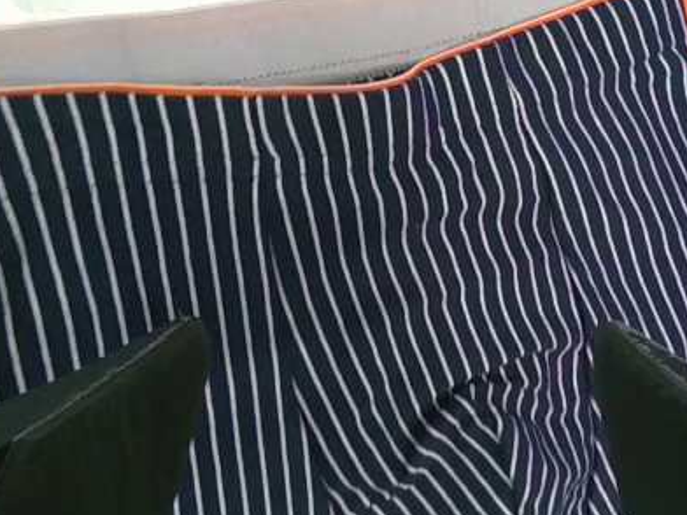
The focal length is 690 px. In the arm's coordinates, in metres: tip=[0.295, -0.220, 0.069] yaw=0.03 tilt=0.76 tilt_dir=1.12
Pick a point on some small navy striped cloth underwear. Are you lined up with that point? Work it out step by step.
Small navy striped cloth underwear: at (403, 251)
Spot straight below the gripper: (330, 276)
Error right in the image: about 0.022 m
Error up in the image: about 0.005 m
Image right, in the arm's axes = (cos(yaw), sin(yaw)) = (cos(0.03), sin(0.03)) = (1.000, 0.030)
Image up, in the arm's axes = (-sin(yaw), cos(yaw)) = (-0.030, 1.000)
Move = error right * image right + error up * image up = 0.022 * (1.000, 0.030) + 0.005 * (-0.030, 1.000) = (0.022, 0.006) m
Target = tip + move = (0.295, -0.220) + (0.022, 0.006) = (0.317, -0.214) m
Distance to move = sqrt(0.022^2 + 0.006^2) = 0.023 m
Lined up (within 0.02 m)? 0.023 >= 0.02, so no
